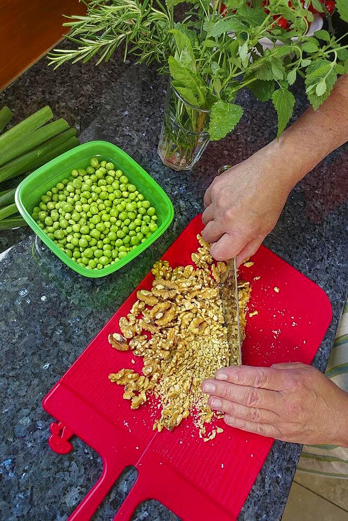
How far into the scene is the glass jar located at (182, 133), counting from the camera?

approx. 74.2 cm

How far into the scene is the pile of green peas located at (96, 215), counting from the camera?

approx. 74.6 cm

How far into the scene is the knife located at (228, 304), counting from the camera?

approx. 76.2 cm

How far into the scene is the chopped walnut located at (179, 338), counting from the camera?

approx. 74.2 cm

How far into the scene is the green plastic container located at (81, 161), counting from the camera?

approx. 76.5 cm

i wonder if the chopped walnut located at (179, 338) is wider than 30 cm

nope

